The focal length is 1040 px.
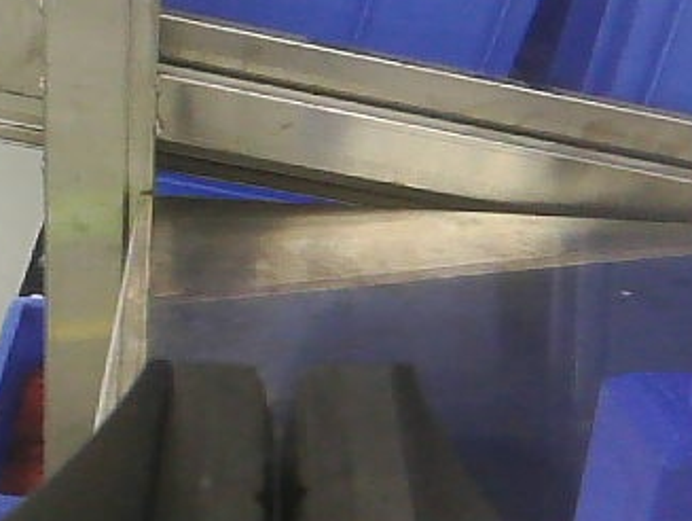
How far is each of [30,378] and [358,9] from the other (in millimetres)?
530

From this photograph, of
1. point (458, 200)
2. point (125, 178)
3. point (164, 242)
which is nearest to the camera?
point (164, 242)

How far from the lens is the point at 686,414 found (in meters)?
0.30

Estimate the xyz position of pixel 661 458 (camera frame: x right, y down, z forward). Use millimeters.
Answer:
(83, 52, 292)

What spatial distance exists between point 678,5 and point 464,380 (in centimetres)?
36.2

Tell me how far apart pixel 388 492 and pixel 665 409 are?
0.23 metres

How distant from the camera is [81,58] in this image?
1.881 ft

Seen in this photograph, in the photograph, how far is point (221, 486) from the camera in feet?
0.30

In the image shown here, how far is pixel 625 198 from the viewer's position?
2.239ft

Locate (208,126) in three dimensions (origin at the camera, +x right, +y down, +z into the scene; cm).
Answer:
(-8.1, -7.9, 60.7)

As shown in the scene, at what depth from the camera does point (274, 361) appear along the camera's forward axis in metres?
0.45

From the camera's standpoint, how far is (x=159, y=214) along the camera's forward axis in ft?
1.96

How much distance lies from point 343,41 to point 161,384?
630 mm

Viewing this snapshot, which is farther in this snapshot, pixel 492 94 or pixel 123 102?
pixel 492 94

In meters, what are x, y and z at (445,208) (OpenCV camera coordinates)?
(0.061, -0.032, 0.651)

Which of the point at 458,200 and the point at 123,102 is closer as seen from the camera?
the point at 123,102

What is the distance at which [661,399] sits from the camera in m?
0.31

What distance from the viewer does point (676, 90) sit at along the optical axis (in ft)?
2.35

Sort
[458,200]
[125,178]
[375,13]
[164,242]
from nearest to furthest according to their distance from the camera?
[164,242] < [125,178] < [458,200] < [375,13]

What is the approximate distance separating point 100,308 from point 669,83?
0.40 metres

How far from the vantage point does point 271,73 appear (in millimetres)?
642

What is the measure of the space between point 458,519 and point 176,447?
26 mm
